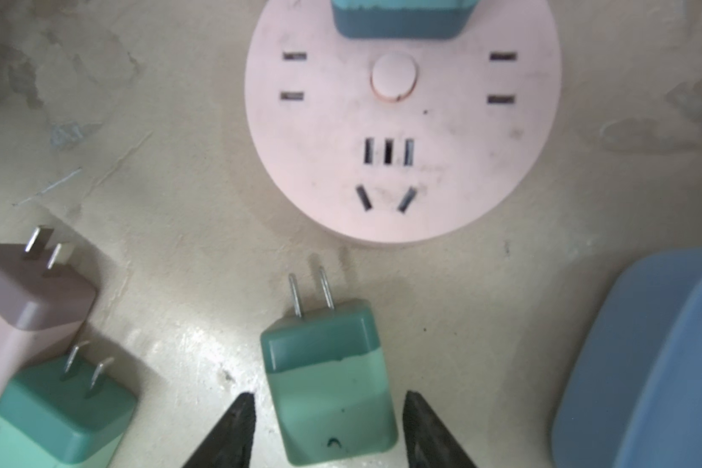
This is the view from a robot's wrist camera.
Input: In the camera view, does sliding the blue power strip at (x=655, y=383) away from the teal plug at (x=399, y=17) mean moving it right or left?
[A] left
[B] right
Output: B
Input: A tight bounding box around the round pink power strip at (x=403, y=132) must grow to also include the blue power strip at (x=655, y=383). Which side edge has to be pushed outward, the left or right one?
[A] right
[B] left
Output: A
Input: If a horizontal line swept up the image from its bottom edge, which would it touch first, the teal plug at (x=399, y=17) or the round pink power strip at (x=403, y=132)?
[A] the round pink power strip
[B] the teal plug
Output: A
